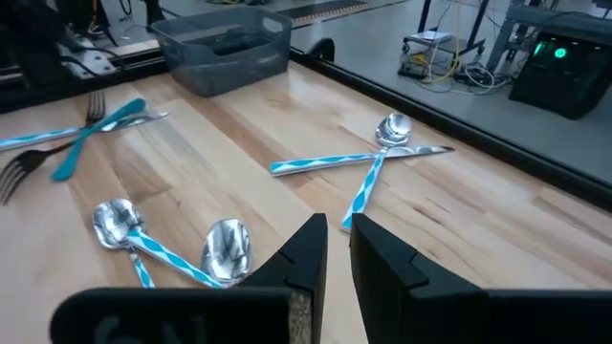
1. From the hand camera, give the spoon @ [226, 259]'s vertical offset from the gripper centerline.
0.094 m down
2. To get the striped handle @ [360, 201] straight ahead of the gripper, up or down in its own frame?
Down
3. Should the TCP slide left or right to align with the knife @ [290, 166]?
Left
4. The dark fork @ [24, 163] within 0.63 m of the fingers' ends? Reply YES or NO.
YES
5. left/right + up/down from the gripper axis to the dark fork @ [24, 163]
0.315 m left / 0.050 m down
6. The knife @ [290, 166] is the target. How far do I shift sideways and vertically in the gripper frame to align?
0.034 m left / 0.058 m down
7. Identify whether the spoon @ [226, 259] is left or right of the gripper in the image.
Left
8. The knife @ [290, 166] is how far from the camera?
0.338 m
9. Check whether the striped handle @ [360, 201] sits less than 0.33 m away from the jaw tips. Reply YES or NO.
YES
